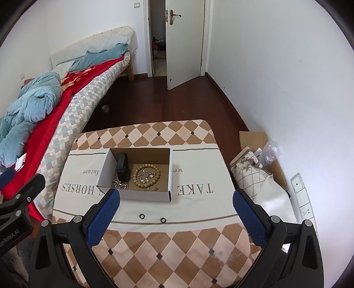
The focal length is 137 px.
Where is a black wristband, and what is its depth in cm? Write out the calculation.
Location: (123, 168)
Opposite edges: (119, 154), (125, 182)
Apparent span = √((125 - 119)² + (182 - 154)²) = 29 px
Real span ≈ 7.8 cm
Distance = focal length × real span / apparent span = 137 × 7.8 / 29 = 36.8 cm
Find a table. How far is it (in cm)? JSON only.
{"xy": [168, 250], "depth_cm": 25.1}
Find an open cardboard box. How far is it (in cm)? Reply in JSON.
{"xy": [146, 195], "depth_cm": 29.6}
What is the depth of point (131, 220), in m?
0.294
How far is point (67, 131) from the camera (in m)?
0.502
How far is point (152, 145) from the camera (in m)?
0.451
